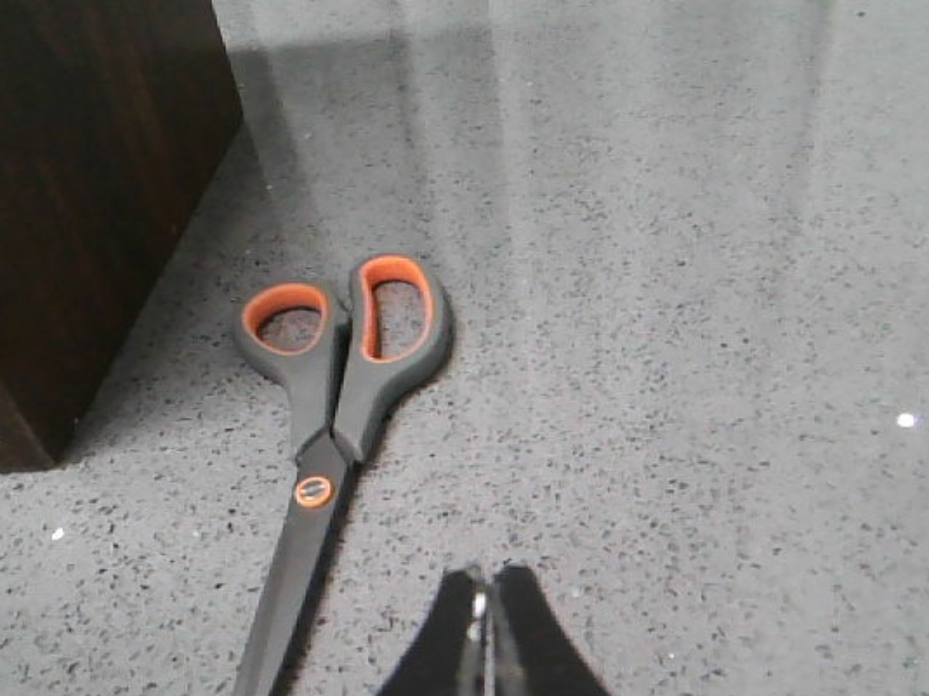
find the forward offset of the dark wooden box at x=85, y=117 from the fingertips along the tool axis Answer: The dark wooden box at x=85, y=117: 21.3 cm.
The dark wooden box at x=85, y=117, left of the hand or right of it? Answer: Going by the photo, left.
